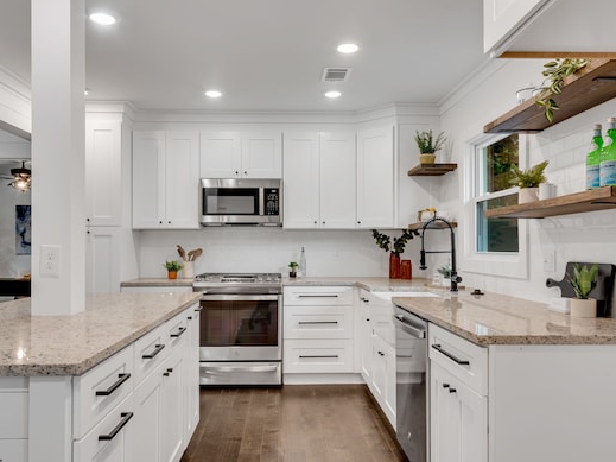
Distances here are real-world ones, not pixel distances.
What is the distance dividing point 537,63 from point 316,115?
93.4 inches

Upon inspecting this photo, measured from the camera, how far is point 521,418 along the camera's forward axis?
1.68 meters

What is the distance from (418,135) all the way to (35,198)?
10.7 feet

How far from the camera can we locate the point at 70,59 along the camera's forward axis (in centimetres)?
213

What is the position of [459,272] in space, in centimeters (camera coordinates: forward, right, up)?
(401, 122, -33)

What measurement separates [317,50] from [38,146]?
1.89 meters

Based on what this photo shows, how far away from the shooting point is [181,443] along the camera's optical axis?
2.61m

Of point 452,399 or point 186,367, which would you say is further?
point 186,367

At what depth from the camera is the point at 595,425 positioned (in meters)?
1.66

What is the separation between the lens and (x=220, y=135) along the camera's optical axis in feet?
15.6

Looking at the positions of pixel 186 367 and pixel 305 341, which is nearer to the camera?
pixel 186 367

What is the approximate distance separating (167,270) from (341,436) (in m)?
2.42

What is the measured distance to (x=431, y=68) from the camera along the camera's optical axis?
11.9 feet

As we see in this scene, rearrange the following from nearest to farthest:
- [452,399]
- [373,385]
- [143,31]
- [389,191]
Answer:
[452,399] < [143,31] < [373,385] < [389,191]

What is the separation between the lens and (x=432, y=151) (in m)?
4.29

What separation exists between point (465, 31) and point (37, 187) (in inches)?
97.7

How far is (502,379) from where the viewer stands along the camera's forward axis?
1.69 meters

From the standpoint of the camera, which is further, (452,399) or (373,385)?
(373,385)

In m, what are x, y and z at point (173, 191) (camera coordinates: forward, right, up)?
(4.72, -1.27, 0.37)

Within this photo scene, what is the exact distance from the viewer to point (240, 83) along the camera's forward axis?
156 inches

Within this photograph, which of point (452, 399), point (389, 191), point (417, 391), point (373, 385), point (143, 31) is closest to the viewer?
point (452, 399)

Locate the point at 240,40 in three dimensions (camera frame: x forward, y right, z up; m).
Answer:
(3.15, -0.43, 1.20)

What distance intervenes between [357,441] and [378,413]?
0.56 m
